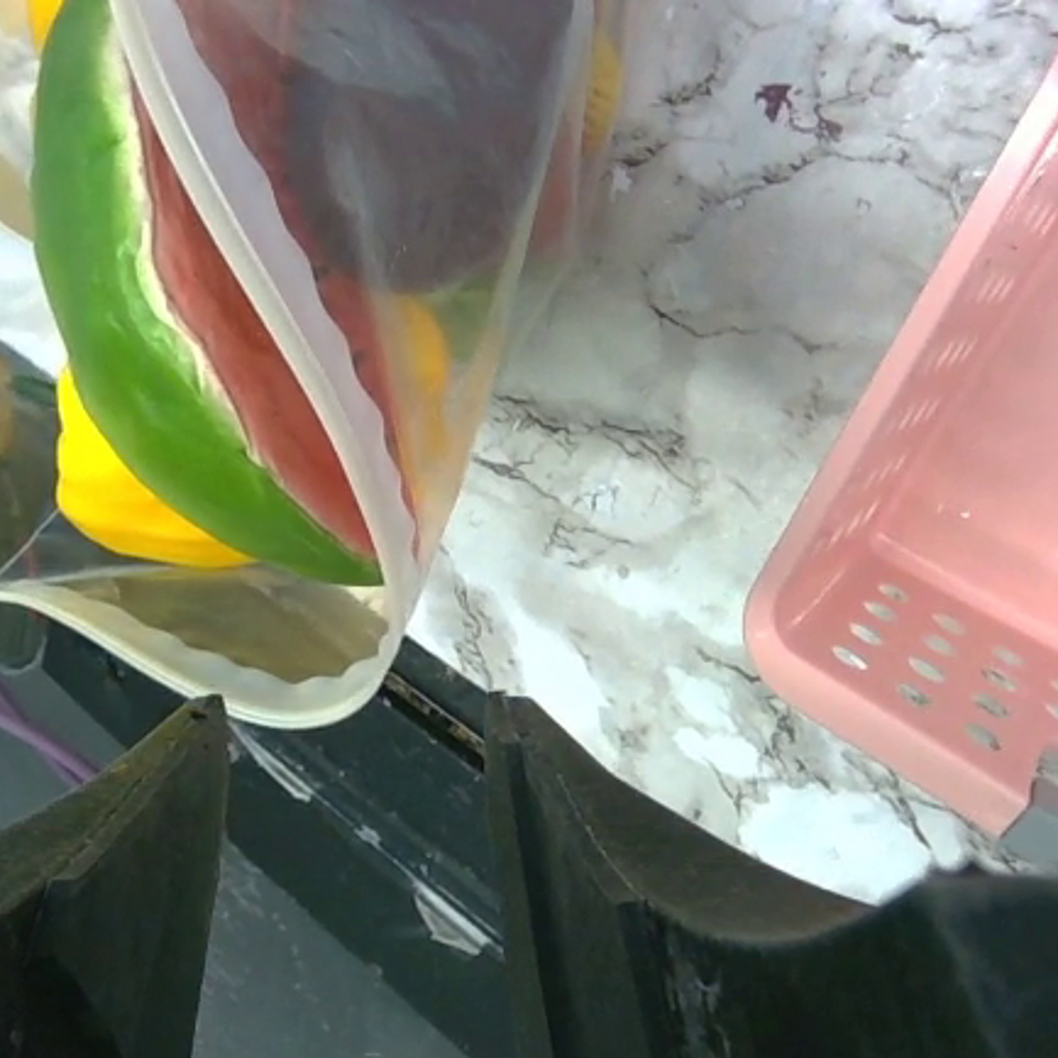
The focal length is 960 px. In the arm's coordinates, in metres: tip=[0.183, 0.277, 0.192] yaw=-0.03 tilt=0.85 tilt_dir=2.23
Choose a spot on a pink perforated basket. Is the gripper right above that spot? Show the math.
Pink perforated basket: pixel (963, 597)
Where the gripper would land: (729, 533)
Error right in the image ~ 0.063 m
Error up in the image ~ -0.010 m
Image right, in the arm's axes = (cos(yaw), sin(yaw)) = (cos(-0.03), sin(-0.03)) = (1.000, -0.030)
Image up, in the arm's axes = (-sin(yaw), cos(yaw)) = (0.030, 1.000)
Move = error right * image right + error up * image up = 0.063 * (1.000, -0.030) + (-0.010) * (0.030, 1.000) = (0.063, -0.012) m
New position = tip + move = (0.183, 0.277) + (0.063, -0.012) = (0.246, 0.265) m
Distance to move = sqrt(0.063**2 + (-0.012)**2) = 0.064 m
Lined up (within 0.02 m)? 0.064 >= 0.02, so no
